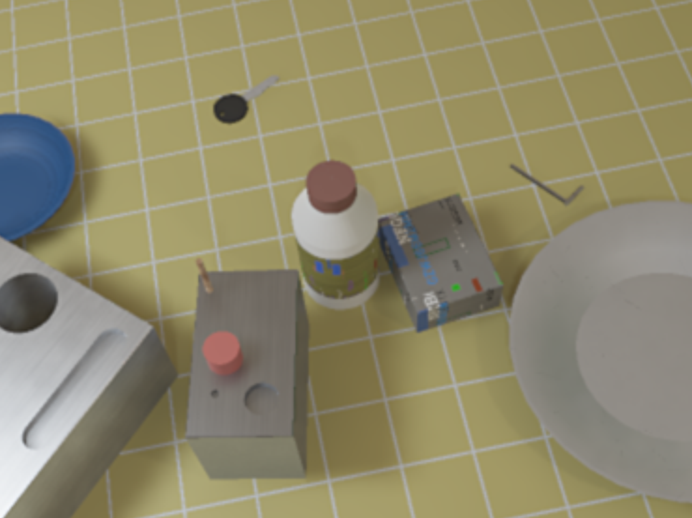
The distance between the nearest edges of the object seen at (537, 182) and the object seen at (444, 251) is 2.2in.
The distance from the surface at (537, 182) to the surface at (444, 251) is 4.1in.
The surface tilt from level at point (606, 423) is 20°.
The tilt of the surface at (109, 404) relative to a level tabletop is 90°.
